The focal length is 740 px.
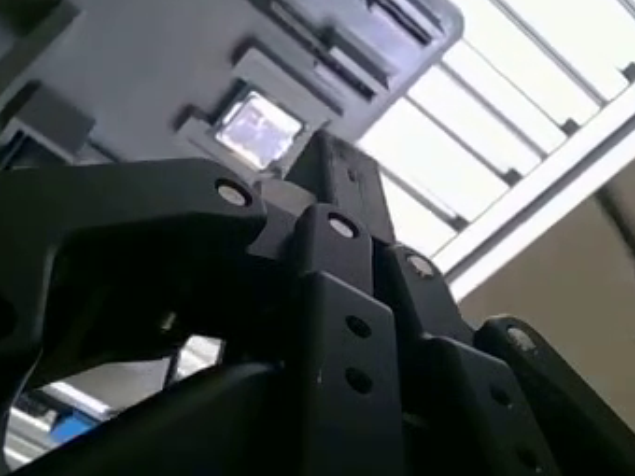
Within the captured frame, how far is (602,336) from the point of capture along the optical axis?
1.56 metres

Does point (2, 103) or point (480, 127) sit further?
point (480, 127)

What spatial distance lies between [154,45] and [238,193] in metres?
0.26

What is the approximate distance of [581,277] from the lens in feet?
4.82

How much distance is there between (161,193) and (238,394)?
0.105 feet

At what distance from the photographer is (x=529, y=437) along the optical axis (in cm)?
8.8

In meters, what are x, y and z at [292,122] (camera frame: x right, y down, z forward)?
(-0.012, -0.057, 0.358)

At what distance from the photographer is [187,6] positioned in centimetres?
33.6

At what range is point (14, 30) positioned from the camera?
0.34 meters

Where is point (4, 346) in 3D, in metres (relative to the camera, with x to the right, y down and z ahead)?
(-0.029, 0.010, 0.068)

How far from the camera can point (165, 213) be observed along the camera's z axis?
97mm

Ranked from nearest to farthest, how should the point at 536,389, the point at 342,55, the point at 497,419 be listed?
the point at 497,419, the point at 536,389, the point at 342,55

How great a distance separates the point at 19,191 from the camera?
8.8 centimetres

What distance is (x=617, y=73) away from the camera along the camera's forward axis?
0.36 metres

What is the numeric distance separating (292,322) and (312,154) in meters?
0.07

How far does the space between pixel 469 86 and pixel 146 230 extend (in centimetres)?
30.0

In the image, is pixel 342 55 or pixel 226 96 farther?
pixel 226 96

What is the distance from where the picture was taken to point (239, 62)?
34.1cm

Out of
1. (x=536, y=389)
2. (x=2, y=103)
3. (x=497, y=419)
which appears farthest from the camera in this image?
(x=2, y=103)

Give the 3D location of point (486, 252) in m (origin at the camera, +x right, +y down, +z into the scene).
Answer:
(0.096, 0.008, 0.423)

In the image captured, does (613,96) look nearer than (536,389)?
No

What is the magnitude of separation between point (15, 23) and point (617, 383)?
62.58 inches

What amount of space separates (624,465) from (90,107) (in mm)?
323
